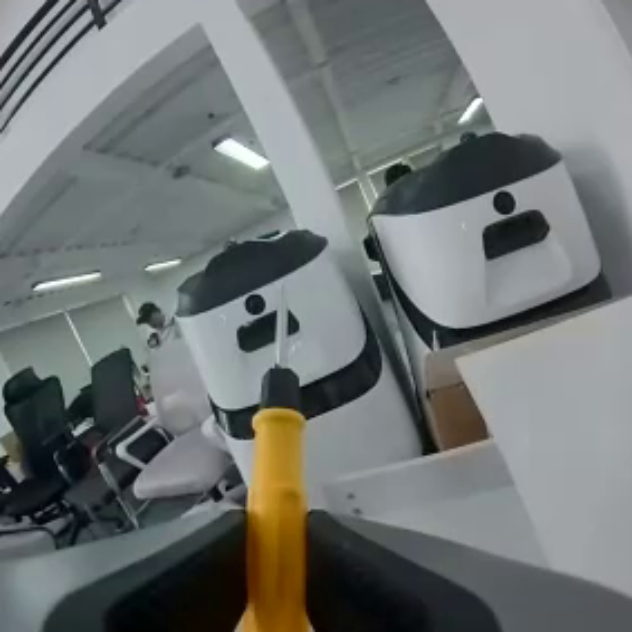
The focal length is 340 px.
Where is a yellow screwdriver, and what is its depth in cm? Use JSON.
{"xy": [275, 537], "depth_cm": 10.1}
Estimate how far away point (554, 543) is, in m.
0.150
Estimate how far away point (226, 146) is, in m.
2.815
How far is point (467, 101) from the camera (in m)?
3.686
